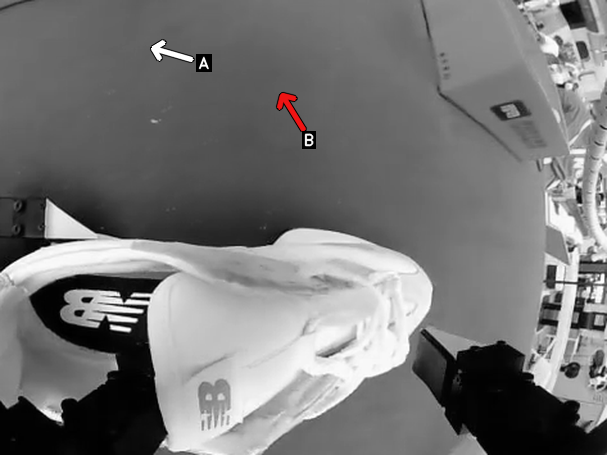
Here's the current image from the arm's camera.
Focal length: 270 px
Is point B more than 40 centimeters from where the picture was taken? No.
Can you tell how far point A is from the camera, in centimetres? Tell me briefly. 14.9 centimeters.
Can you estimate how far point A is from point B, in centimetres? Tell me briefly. Just about 11.6 centimeters.
